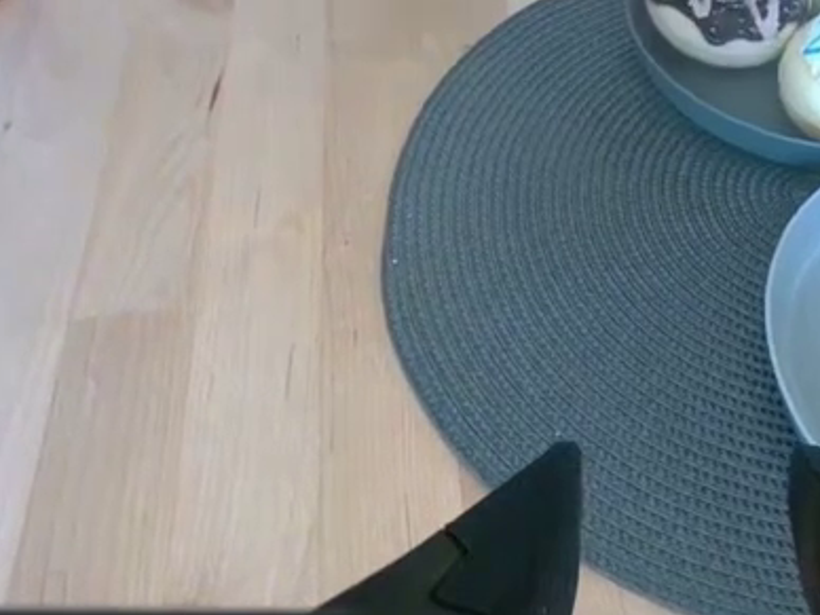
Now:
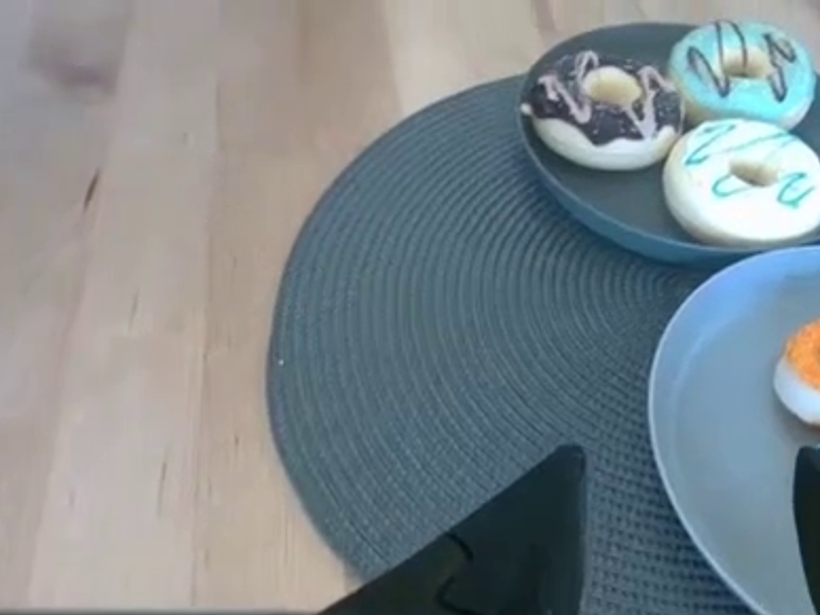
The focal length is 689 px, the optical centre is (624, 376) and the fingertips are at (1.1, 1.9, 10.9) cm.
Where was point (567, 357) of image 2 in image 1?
[677, 261]
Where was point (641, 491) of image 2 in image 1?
[754, 398]
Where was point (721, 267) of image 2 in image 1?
out of view
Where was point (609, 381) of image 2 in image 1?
[721, 287]
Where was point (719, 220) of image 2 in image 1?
out of view
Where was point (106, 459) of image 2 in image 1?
[239, 348]
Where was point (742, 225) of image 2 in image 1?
out of view
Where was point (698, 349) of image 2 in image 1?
[818, 255]
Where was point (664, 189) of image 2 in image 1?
[780, 82]
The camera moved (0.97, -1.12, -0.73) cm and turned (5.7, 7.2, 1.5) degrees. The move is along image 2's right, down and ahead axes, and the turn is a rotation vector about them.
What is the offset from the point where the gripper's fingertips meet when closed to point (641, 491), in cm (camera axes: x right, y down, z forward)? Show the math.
In image 1: (754, 398)
Lens distortion: small
Without the rotation = (754, 398) rotated by (-5.7, -7.2, -1.5) degrees = (668, 464)
Disparity in x = 668 - 641 = 27 px
Pixels from centre = 668 - 624 = 44 px
Depth = (focal length · move right - pixels from centre · move ahead) / disparity = (689 · 0.97 - 44 · (-0.73)) / 27 = (668.33 - (-32.12)) / 27 = 700.45 / 27 = 25.9 cm
Right of the camera = (x - centre x) · depth / focal length = (641 - 624) · 25.9 / 689 = 0.6 cm
Down from the camera = (y - centre y) · depth / focal length = (491 - 376) · 25.9 / 689 = 4.3 cm
From the fingertips = (right, down, depth) - fingertips = (0.6, 4.3, 25.9) - (1.1, 1.9, 10.9) = (-0.5, 2.4, 15.0) cm
Would closing now pinch that exact spot? no
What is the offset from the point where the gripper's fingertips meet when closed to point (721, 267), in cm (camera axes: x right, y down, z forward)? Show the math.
In image 1: out of view, so can't triangulate
Depth ≈ 32.3 cm
Right of the camera = (x - centre x) · depth / focal length = (721 - 624) · 32.3 / 689 = 4.5 cm
Down from the camera = (y - centre y) · depth / focal length = (267 - 376) · 32.3 / 689 = -5.1 cm
From the fingertips = (right, down, depth) - fingertips = (4.5, -5.1, 32.3) - (1.1, 1.9, 10.9) = (3.4, -7.0, 21.4) cm
Would closing now pinch that exact spot? no
